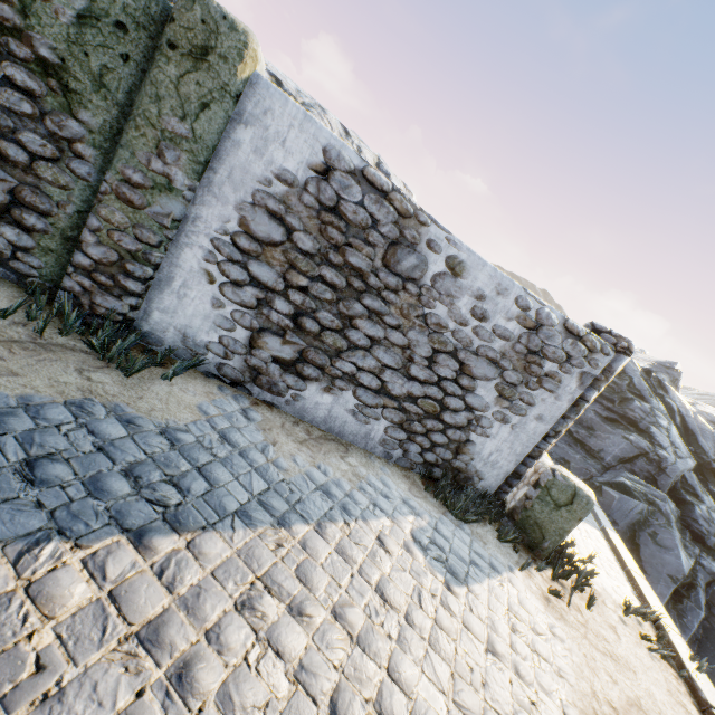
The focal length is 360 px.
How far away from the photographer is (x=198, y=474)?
2.91 m

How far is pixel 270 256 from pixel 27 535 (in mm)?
2983

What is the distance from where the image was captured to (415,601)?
10.1 feet

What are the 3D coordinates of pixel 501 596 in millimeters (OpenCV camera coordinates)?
(1558, 2588, 3879)

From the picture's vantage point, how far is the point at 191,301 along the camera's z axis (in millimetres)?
3959

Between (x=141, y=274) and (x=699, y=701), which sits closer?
(x=141, y=274)

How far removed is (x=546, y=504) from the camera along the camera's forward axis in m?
5.18

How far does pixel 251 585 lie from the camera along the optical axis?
2.37 m

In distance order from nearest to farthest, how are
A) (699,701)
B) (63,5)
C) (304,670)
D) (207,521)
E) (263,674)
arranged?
(263,674)
(304,670)
(207,521)
(63,5)
(699,701)

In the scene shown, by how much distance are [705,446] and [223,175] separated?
16.8m

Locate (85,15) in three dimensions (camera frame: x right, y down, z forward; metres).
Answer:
(-2.29, -2.88, 3.01)

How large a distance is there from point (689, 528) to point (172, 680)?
1443 centimetres

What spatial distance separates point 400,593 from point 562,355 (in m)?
3.64

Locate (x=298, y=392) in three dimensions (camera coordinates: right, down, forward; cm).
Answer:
(-74, 45, 453)

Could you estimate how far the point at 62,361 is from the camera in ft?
10.2

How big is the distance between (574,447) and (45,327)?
47.3 ft

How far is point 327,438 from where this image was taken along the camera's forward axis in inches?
183

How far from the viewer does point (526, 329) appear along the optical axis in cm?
466

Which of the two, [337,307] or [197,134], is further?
[337,307]

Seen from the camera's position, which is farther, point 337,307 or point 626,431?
point 626,431

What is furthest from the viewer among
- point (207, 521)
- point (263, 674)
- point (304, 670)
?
point (207, 521)

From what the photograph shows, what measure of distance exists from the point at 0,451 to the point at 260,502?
174 cm

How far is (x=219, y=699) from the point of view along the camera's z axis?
1.77m
